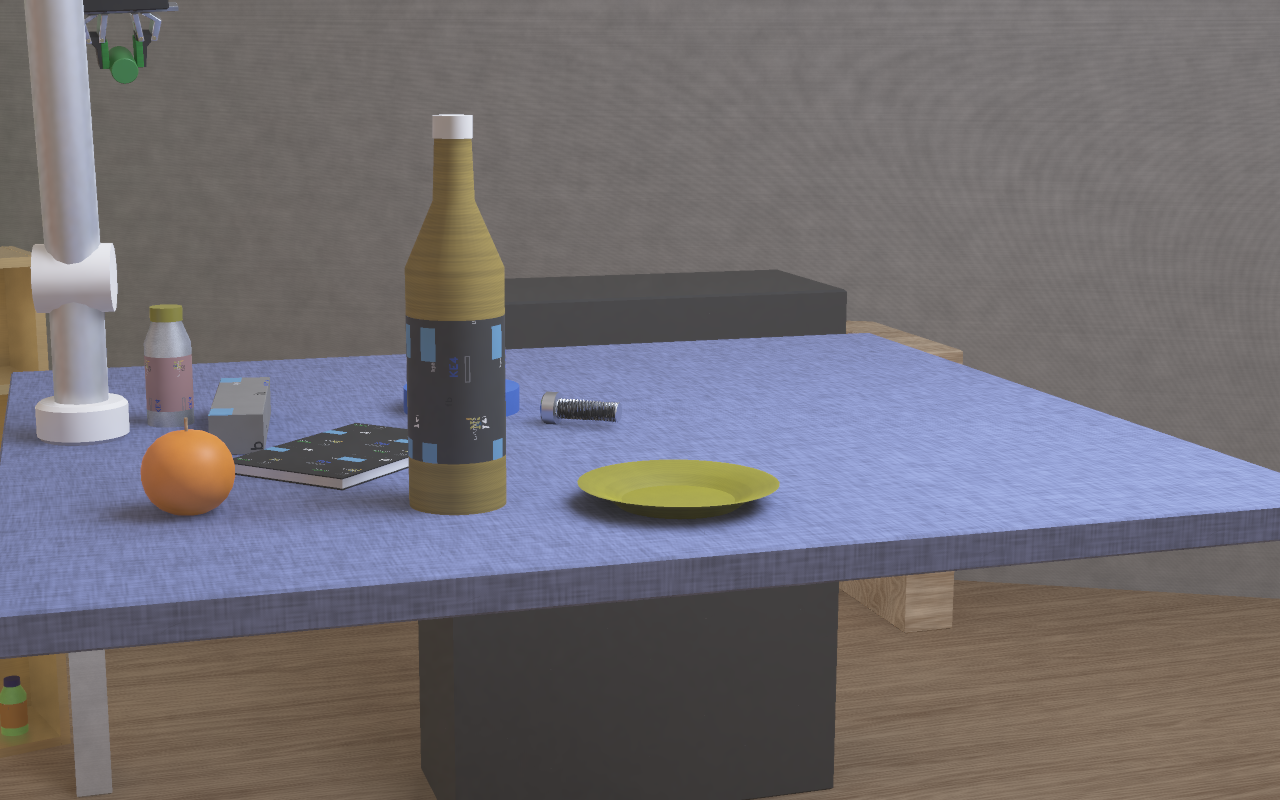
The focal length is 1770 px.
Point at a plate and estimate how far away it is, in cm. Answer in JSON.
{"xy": [678, 487], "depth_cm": 142.5}
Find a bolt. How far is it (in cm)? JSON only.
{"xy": [577, 409], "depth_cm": 167.2}
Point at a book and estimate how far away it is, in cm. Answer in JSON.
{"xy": [331, 457], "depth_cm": 149.8}
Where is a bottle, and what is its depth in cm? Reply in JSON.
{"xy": [168, 369], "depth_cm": 165.4}
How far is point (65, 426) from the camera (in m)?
1.577
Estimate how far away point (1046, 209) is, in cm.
423.7
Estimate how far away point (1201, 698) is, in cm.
362.8
